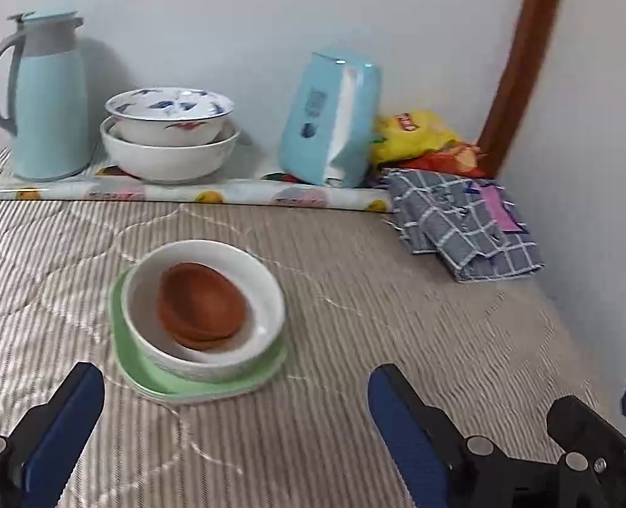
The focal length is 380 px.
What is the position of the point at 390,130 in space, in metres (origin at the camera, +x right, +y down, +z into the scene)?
(0.144, -0.217, 0.642)

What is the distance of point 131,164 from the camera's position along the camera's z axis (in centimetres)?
42.8

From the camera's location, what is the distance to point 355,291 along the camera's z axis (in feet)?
1.427

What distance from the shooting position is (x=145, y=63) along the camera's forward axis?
50.3 centimetres

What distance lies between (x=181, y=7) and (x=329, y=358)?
53.1 centimetres

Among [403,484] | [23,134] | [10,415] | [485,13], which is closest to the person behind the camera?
[10,415]

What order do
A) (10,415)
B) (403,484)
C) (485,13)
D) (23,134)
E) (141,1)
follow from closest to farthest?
(10,415)
(403,484)
(23,134)
(141,1)
(485,13)

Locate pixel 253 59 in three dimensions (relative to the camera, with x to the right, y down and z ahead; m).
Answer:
(-0.085, -0.319, 0.560)

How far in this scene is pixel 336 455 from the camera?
281 millimetres

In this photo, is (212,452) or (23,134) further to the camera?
(23,134)

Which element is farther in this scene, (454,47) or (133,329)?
(454,47)

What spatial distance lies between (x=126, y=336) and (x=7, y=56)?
1.658 ft

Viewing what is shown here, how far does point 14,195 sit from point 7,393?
0.288 meters

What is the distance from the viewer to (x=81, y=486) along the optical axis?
196 millimetres

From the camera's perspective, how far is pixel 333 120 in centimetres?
51.1

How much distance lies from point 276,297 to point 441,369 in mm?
209

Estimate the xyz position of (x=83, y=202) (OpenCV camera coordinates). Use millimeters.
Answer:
(-292, -70, 423)

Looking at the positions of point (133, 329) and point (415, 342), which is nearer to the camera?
point (133, 329)

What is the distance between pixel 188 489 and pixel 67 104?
470 millimetres

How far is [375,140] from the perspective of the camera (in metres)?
0.625

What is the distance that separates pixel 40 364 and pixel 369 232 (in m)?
0.437

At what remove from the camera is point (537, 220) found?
0.705 meters

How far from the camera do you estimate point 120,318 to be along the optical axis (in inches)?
11.02
